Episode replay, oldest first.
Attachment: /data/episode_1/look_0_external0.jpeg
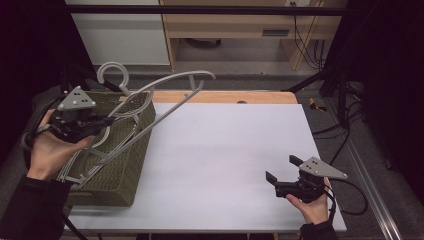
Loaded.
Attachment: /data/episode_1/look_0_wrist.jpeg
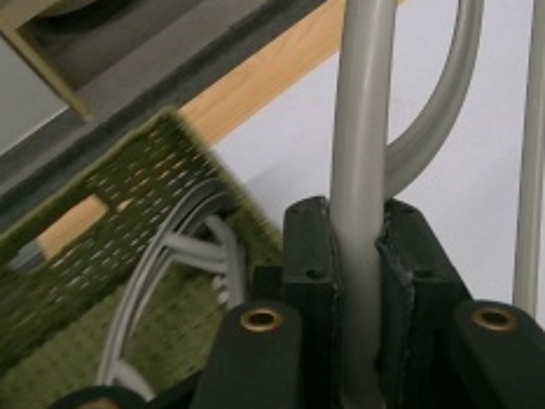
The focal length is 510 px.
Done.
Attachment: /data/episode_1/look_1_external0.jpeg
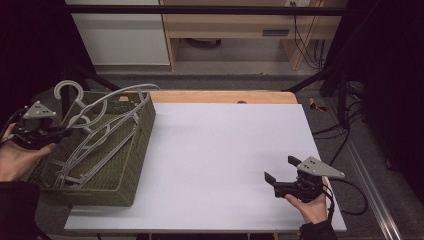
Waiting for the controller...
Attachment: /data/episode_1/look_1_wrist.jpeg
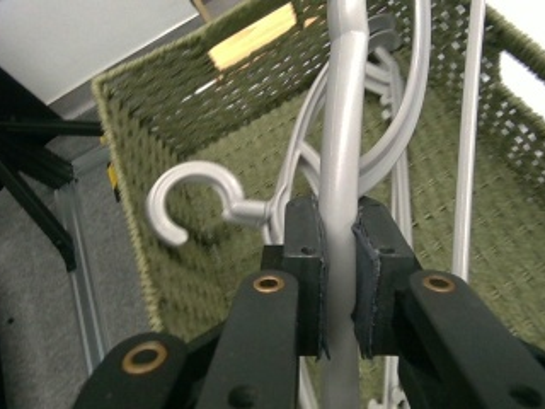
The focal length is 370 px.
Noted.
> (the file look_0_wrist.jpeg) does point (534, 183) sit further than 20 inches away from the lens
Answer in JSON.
{"value": false}
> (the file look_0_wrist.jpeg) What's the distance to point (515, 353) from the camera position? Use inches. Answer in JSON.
{"value_in": 2.5}
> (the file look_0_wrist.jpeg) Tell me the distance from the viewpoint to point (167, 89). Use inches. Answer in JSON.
{"value_in": 59.3}
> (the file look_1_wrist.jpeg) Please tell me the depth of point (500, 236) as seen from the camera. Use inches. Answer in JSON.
{"value_in": 10.3}
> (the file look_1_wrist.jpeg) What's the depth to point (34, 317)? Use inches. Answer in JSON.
{"value_in": 44.3}
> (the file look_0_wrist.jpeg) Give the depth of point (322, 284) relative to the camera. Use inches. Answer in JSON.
{"value_in": 3.1}
